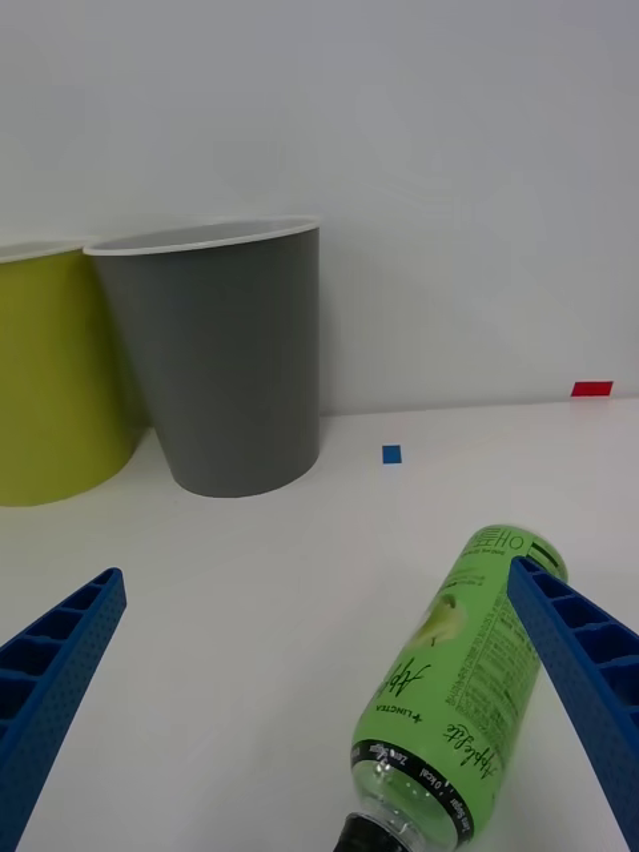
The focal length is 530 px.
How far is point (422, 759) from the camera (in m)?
0.20
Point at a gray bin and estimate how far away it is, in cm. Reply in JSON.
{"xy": [225, 374], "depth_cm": 43.2}
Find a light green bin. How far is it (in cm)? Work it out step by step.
Pixel: (55, 385)
Edges: (73, 244), (73, 494)
Size in the image = 494 - 244 = 250 px
Actual size ≈ 24.0 cm
Depth = focal length * actual size / size in the image = 530 * 24.0 / 250 = 50.9 cm
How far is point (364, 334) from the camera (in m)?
0.61
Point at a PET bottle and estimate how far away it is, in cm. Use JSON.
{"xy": [459, 694], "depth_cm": 22.4}
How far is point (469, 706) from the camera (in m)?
0.22
